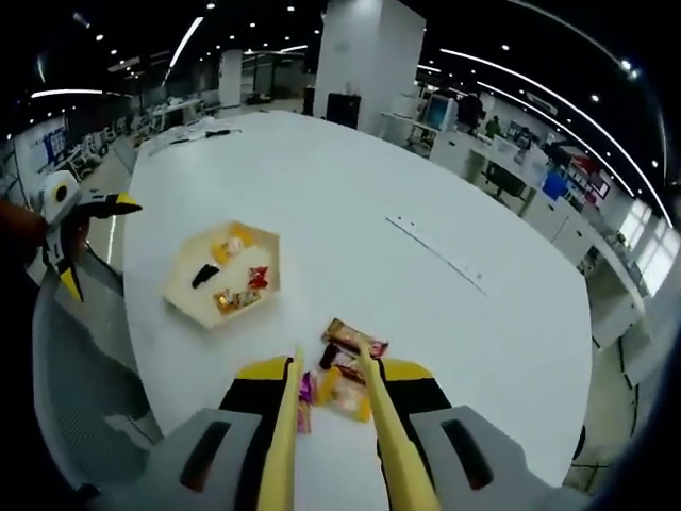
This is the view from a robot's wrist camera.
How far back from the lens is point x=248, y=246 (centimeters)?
Point x=248, y=246 is at a depth of 39.0 centimeters.
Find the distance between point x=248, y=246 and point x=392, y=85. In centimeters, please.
The real-world distance between point x=248, y=246 and point x=392, y=85 is approximately 308.5 centimeters.
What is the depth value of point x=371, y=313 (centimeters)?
The distance from the camera to point x=371, y=313 is 33.2 centimeters.
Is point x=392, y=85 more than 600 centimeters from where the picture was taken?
no
